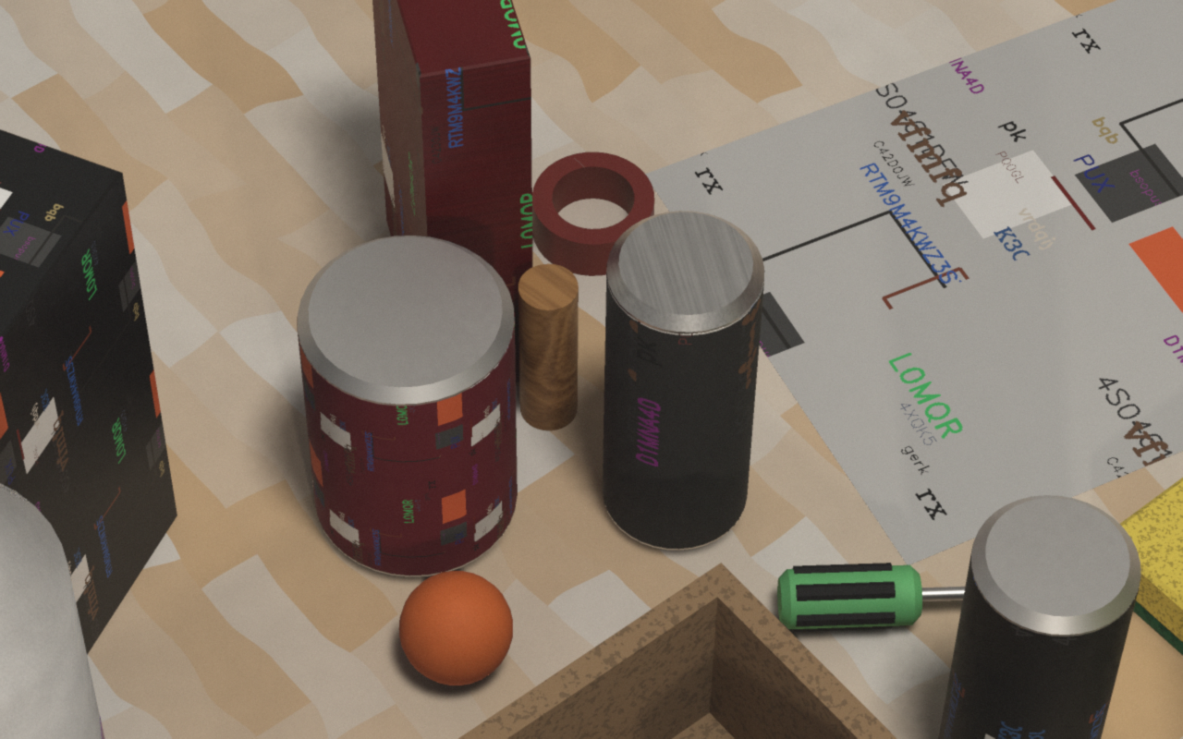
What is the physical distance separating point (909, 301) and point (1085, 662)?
0.264 meters

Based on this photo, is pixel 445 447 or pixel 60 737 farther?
pixel 445 447

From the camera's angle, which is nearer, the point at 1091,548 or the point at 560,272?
the point at 1091,548

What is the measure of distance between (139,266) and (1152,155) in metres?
0.405

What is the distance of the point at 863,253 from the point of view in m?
1.254

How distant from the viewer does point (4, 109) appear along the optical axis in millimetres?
1297

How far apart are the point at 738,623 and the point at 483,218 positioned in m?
0.178

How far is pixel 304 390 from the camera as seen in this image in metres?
1.112

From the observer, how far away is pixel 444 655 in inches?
43.44

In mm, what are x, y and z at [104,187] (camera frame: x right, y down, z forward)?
(-154, -58, 1020)

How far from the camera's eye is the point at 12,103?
4.262 ft

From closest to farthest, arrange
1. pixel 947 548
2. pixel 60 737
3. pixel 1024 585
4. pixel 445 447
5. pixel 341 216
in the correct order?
pixel 60 737, pixel 1024 585, pixel 445 447, pixel 947 548, pixel 341 216

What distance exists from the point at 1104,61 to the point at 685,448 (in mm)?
312

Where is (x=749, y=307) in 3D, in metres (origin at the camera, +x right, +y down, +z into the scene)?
(0.052, -0.021, 1.069)

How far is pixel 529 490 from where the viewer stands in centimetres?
118.3

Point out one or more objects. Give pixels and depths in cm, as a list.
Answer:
- can (680, 378): 108.2 cm
- box (457, 128): 109.5 cm

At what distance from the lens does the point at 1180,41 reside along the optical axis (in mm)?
1326

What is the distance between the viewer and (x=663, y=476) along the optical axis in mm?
1127
